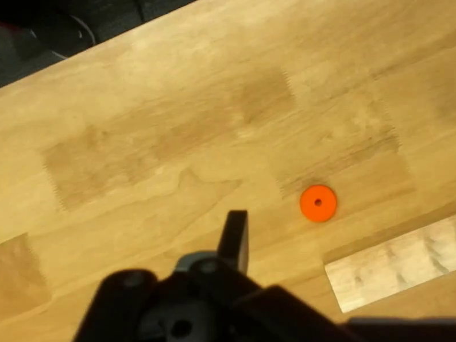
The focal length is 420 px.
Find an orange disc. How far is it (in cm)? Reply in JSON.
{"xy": [318, 202], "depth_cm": 43.9}
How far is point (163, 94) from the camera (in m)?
0.44
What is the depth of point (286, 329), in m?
0.08
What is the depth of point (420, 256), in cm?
43.1
